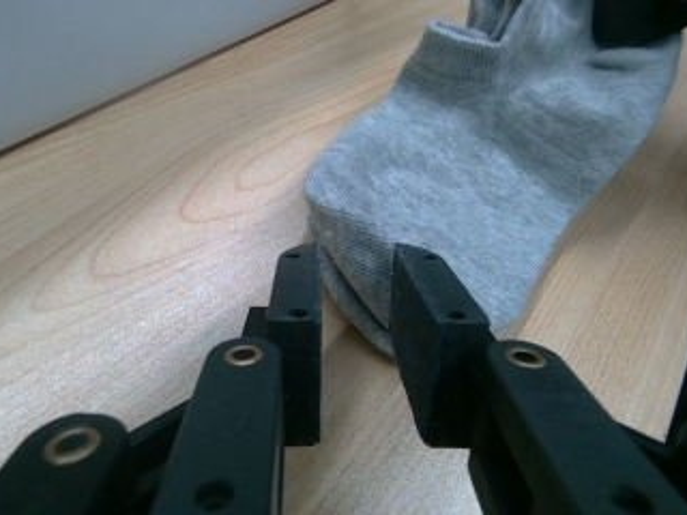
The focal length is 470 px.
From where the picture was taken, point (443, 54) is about 0.148 meters away.
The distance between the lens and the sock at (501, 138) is 0.160 meters.
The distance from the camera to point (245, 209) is 0.141 meters.
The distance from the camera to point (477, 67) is 0.148 meters.
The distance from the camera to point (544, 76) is 0.159 meters.
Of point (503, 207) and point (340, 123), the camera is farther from point (340, 123).
